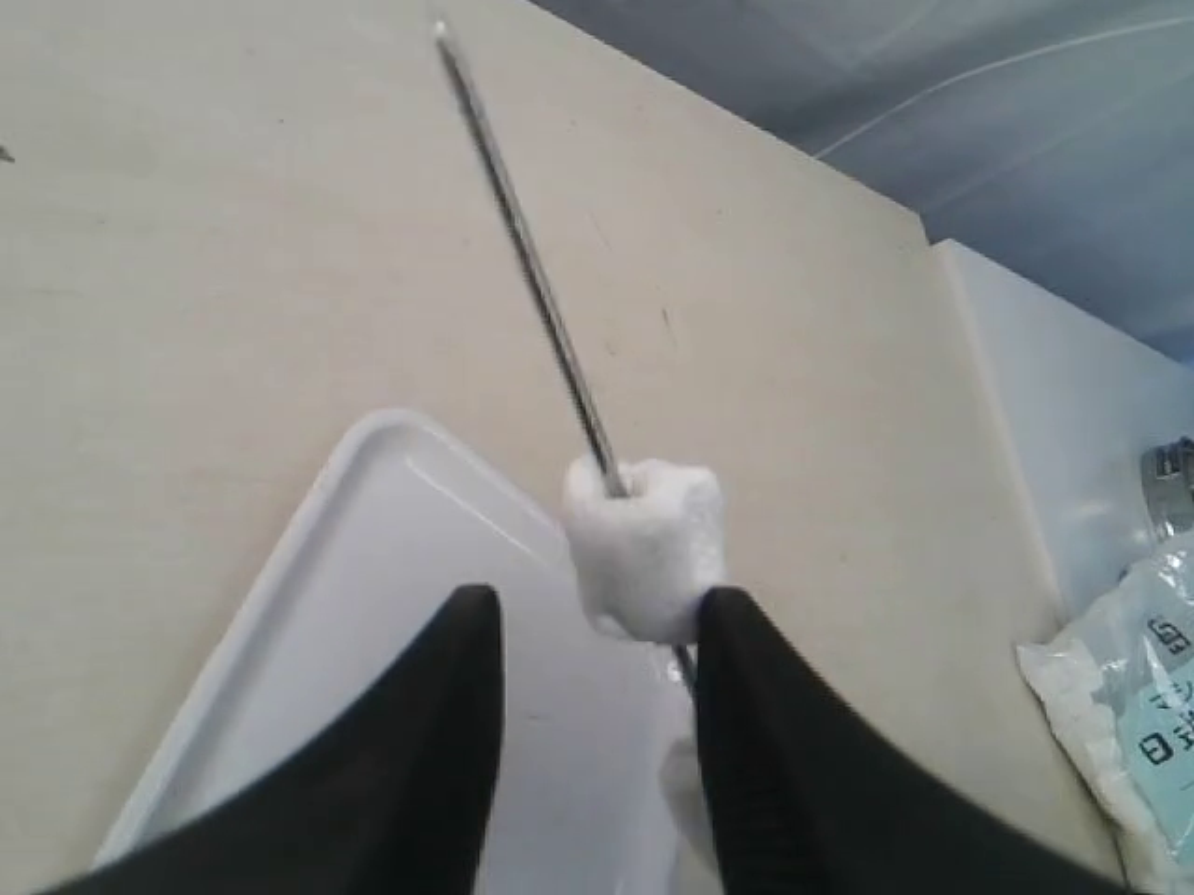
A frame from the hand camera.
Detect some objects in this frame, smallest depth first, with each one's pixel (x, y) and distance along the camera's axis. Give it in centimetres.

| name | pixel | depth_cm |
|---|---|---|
| white plastic tray | [402, 515] | 33.0 |
| clear plastic bag | [1114, 688] | 67.7 |

